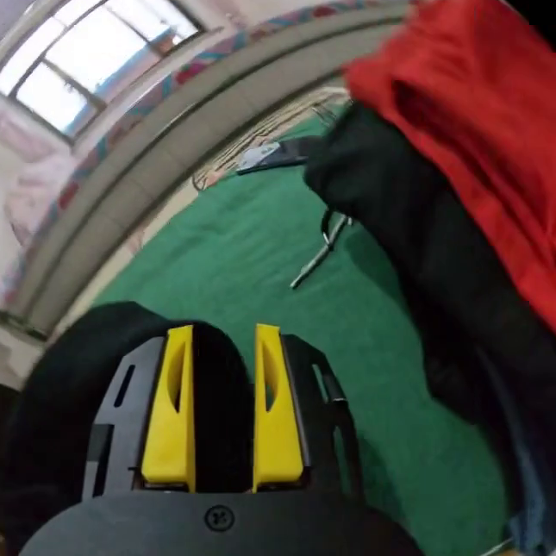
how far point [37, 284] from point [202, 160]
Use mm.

About 1498 millimeters

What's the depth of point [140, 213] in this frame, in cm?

About 141.2 centimeters

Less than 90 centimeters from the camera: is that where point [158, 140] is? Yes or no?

No

